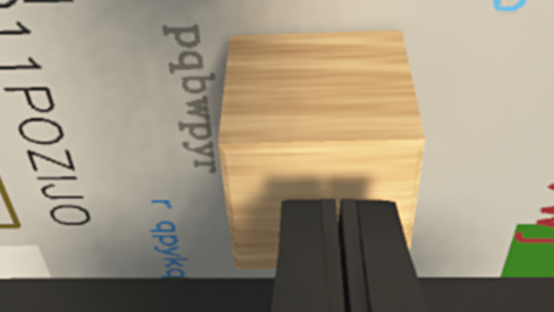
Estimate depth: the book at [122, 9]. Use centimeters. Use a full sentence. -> Along the camera's viewing axis, the book at [122, 9] is 13.4cm out.
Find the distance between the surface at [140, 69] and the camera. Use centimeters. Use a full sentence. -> In this image, the depth of the surface at [140, 69] is roughly 14.5cm.
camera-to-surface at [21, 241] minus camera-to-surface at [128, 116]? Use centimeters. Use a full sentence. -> Depth-wise, the surface at [21, 241] exceeds the surface at [128, 116] by 3.2cm.
